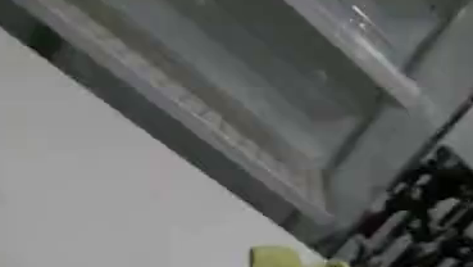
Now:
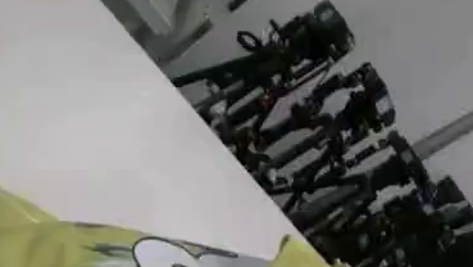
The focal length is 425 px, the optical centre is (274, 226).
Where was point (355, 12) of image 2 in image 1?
[466, 136]
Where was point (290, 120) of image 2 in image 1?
[439, 255]
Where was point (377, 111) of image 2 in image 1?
out of view
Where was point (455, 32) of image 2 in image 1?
out of view
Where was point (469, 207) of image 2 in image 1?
out of view
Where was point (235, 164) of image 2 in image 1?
out of view
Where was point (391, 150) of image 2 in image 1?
out of view
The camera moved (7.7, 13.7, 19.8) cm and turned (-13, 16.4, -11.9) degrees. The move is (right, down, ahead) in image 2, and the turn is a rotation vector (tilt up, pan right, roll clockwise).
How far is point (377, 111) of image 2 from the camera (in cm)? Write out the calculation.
Match in image 1: out of view, so can't triangulate
Depth ≈ 123.4 cm
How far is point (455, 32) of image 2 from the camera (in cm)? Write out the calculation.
Match in image 1: out of view, so can't triangulate
Depth ≈ 157.1 cm
